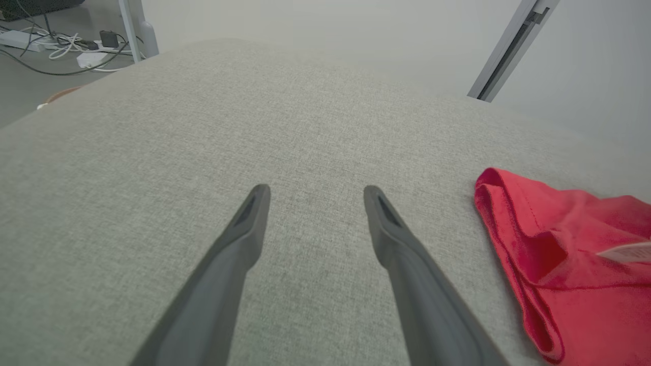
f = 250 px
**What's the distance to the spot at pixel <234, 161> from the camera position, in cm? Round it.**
About 19 centimeters.

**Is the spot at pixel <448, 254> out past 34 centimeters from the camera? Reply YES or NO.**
NO.

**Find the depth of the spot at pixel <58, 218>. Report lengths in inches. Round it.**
About 6 inches.

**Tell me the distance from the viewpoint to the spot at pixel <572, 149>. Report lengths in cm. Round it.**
About 29 centimeters.

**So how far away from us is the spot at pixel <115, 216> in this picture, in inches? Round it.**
About 6 inches.

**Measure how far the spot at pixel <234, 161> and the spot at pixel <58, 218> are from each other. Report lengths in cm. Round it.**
About 11 centimeters.

